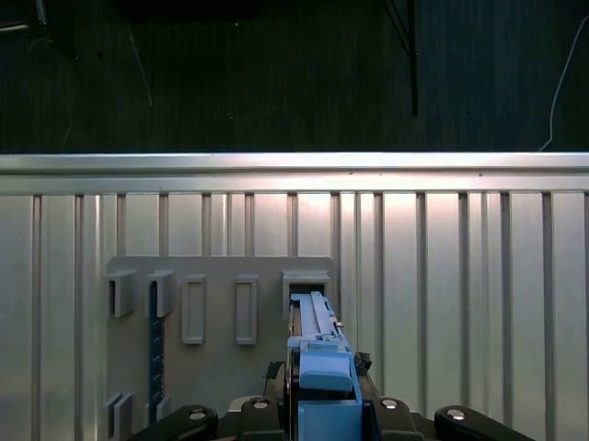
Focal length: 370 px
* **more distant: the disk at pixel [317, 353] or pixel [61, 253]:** pixel [61, 253]
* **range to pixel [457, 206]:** 339 mm
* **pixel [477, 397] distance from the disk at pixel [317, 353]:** 284 mm
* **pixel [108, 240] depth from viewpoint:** 334 mm
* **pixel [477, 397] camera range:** 336 mm
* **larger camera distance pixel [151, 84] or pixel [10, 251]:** pixel [151, 84]
